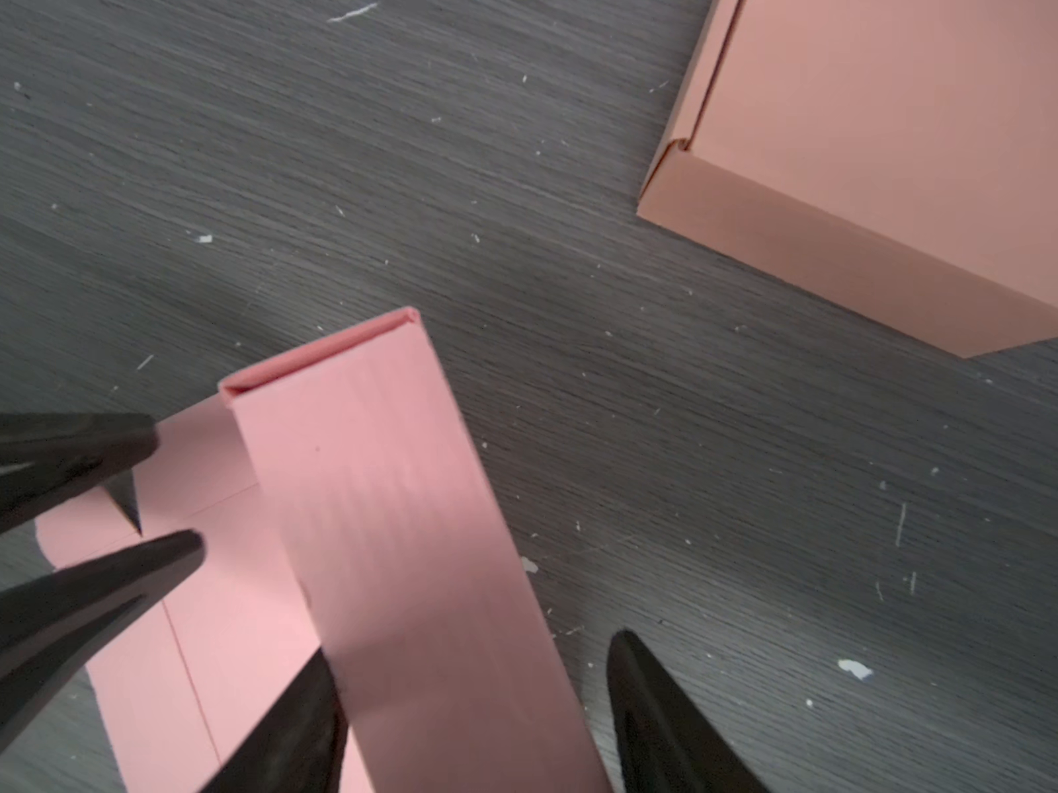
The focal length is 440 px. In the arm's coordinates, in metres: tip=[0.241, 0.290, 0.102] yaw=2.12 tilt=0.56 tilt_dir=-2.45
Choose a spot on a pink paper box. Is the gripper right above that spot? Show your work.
Pink paper box: pixel (350, 499)
Spot straight below the gripper: (478, 654)
Error right in the picture ≈ -0.023 m
Error up in the picture ≈ 0.032 m
Picture right, in the arm's axes = (cos(yaw), sin(yaw)) = (cos(2.12), sin(2.12)) = (-0.522, 0.853)
Picture up, in the arm's axes = (-sin(yaw), cos(yaw)) = (-0.853, -0.522)
Move = error right * picture right + error up * picture up = -0.023 * (-0.522, 0.853) + 0.032 * (-0.853, -0.522) = (-0.015, -0.036) m
Target = tip + move = (0.241, 0.290) + (-0.015, -0.036) = (0.226, 0.254) m
Distance to move = sqrt((-0.015)^2 + (-0.036)^2) = 0.039 m
Lined up (within 0.02 m)? 0.039 >= 0.02, so no
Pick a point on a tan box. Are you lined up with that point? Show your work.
Tan box: pixel (905, 152)
Spot straight below the gripper: (478, 654)
Error right in the picture ≈ 0.138 m
Error up in the picture ≈ 0.130 m
Picture right, in the arm's axes = (cos(yaw), sin(yaw)) = (cos(2.12), sin(2.12)) = (-0.522, 0.853)
Picture up, in the arm's axes = (-sin(yaw), cos(yaw)) = (-0.853, -0.522)
Move = error right * picture right + error up * picture up = 0.138 * (-0.522, 0.853) + 0.130 * (-0.853, -0.522) = (-0.183, 0.050) m
Target = tip + move = (0.241, 0.290) + (-0.183, 0.050) = (0.058, 0.340) m
Distance to move = sqrt((-0.183)^2 + 0.050^2) = 0.190 m
Lined up (within 0.02 m)? 0.190 >= 0.02, so no
